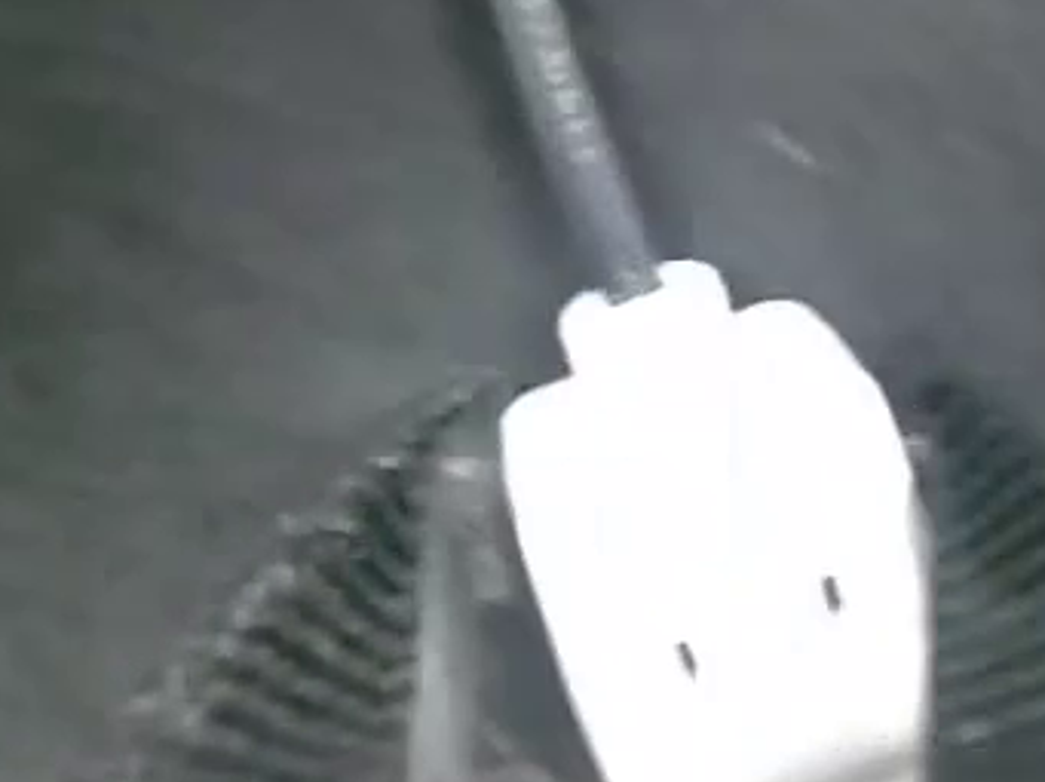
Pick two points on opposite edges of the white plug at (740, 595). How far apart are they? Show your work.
Real size: about 3.0 cm
Edges: (560, 656), (917, 537)
Size in the image = sqrt((917 - 560)^2 + (656 - 537)^2) = 376 px
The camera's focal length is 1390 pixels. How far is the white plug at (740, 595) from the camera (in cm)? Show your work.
Depth = focal length * real size / size in the image = 1390 * 3.0 / 376 = 11.1 cm
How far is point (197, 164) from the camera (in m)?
0.109
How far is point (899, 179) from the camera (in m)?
0.113
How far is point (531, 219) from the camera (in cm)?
11.2
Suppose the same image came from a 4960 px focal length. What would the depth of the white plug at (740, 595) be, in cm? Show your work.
Depth = focal length * real size / size in the image = 4960 * 3.0 / 376 = 39.6 cm
